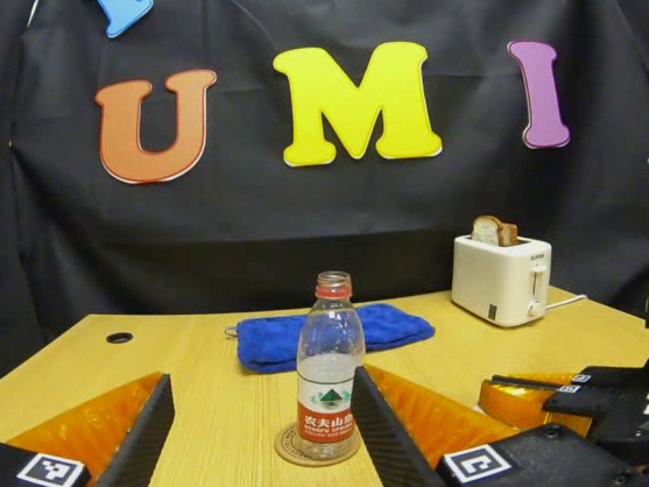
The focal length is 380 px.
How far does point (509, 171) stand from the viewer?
0.738m

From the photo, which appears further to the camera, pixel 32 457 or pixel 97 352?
pixel 97 352

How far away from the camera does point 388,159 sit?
2.392ft

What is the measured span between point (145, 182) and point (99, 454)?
727 millimetres

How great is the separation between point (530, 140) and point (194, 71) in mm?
770

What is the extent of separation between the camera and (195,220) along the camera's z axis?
2.332 feet

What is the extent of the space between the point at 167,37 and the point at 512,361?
997 mm

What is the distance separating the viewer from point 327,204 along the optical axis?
0.729 metres

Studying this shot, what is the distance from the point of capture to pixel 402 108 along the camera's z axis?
2.335 ft

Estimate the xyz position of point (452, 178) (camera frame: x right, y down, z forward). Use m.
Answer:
(0.273, -0.148, 0.734)

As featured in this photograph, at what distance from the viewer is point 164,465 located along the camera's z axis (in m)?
0.280

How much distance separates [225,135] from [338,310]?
1.835ft

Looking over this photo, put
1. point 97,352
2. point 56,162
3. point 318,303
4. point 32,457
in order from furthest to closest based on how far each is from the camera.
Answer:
point 56,162
point 97,352
point 318,303
point 32,457

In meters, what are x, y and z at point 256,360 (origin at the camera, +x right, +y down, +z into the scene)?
(-0.090, 0.189, 0.491)

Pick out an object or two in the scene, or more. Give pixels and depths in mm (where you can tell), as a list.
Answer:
- round coaster (289,451): 317 mm
- clear water bottle (329,367)
- white toaster (501,277): 584 mm

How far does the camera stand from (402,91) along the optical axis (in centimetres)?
70.6

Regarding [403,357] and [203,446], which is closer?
[203,446]

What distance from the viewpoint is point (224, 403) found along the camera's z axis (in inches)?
16.04
